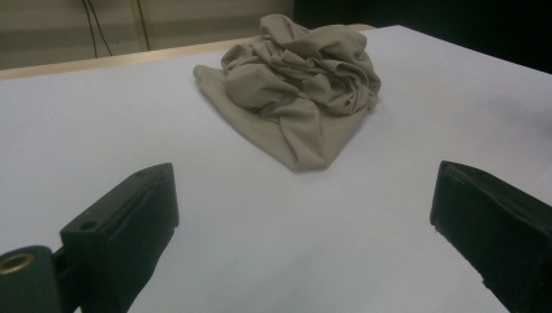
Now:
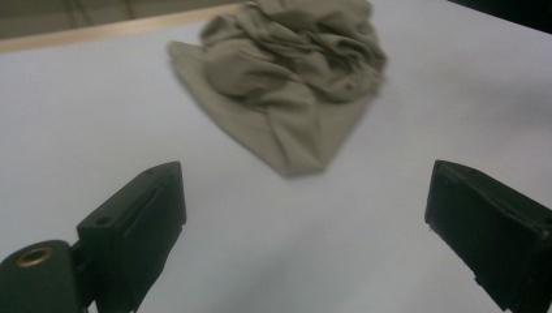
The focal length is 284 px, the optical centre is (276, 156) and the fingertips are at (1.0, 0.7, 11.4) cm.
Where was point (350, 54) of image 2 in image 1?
[349, 75]
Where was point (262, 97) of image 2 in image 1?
[274, 109]
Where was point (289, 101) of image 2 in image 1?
[297, 111]
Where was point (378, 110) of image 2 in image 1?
[373, 122]
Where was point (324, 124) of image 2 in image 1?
[327, 132]
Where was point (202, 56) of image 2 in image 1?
[223, 78]
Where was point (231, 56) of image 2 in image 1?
[249, 74]
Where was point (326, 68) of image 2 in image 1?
[328, 87]
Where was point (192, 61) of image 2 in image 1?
[214, 82]
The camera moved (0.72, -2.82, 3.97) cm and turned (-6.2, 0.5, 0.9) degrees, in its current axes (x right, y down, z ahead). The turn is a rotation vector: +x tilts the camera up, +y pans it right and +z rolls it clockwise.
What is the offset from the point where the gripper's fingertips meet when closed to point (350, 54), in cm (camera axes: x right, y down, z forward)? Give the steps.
Match in image 1: (349, 75)
Lens distortion: small
Without the rotation = (349, 75) rotated by (6.2, -0.5, -0.9) degrees = (348, 40)
Parallax in y = 40 - 54 = -14 px
Pixels from centre = 40 - 156 = -116 px
Depth = (focal length * move down - pixels from centre * move ahead) / parallax = (284 * (-2.82) - (-116) * 3.97) / (-14) = (-800.88 - (-460.52)) / (-14) = -340.36 / (-14) = 24.3 cm
Right of the camera = (x - centre x) * depth / focal length = (350 - 276) * 24.3 / 284 = 6.3 cm
Down from the camera = (y - centre y) * depth / focal length = (54 - 156) * 24.3 / 284 = -8.7 cm
Offset = (right, down, depth) - fingertips = (6.3, -8.7, 24.3) - (1.0, 0.7, 11.4) = (5.3, -9.4, 12.9) cm
Between the fingers? no
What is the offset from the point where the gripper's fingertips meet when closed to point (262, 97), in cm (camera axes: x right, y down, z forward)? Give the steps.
Match in image 1: (274, 109)
Lens distortion: small
Without the rotation = (274, 109) rotated by (6.2, -0.5, -0.9) degrees = (270, 77)
Parallax in y = 77 - 97 = -20 px
Pixels from centre = 77 - 156 = -79 px
Depth = (focal length * move down - pixels from centre * move ahead) / parallax = (284 * (-2.82) - (-79) * 3.97) / (-20) = (-800.88 - (-313.63)) / (-20) = -487.25 / (-20) = 24.4 cm
Right of the camera = (x - centre x) * depth / focal length = (262 - 276) * 24.4 / 284 = -1.2 cm
Down from the camera = (y - centre y) * depth / focal length = (97 - 156) * 24.4 / 284 = -5.1 cm
Offset = (right, down, depth) - fingertips = (-1.2, -5.1, 24.4) - (1.0, 0.7, 11.4) = (-2.2, -5.8, 13.0) cm
Between the fingers? no
